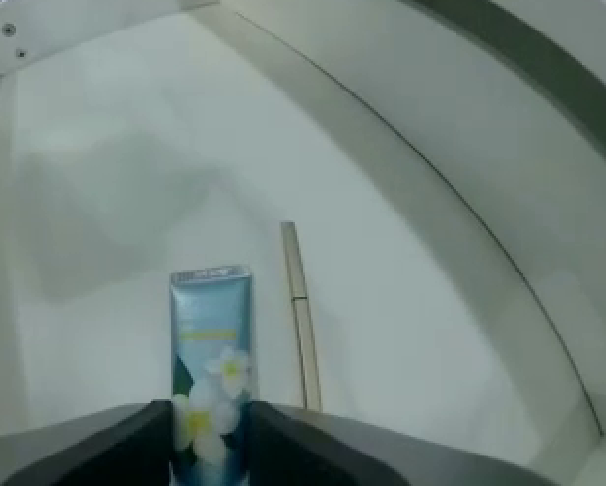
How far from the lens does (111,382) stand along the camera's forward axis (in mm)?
100

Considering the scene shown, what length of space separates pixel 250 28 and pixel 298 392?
1.096 feet

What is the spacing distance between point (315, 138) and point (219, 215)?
0.089m

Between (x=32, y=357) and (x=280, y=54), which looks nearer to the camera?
(x=32, y=357)

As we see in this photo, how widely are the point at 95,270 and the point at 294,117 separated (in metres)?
0.165

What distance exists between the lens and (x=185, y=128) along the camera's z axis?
184 millimetres

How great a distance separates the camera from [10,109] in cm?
17.2

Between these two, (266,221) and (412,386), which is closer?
(412,386)

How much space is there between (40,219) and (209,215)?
104 mm

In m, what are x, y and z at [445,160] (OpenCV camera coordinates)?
(0.093, -0.052, 0.194)

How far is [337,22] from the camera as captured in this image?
206mm

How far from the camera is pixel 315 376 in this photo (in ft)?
0.406

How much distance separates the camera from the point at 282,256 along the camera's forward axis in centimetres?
14.9

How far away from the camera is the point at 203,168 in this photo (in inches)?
6.64

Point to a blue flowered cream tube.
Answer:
(211, 335)

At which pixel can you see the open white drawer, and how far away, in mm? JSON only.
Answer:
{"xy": [85, 176], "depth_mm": 150}

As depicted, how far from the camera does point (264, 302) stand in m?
0.135

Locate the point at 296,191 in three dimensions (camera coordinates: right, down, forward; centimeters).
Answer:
(-0.3, -2.9, 17.2)

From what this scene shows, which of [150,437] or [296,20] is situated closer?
[150,437]
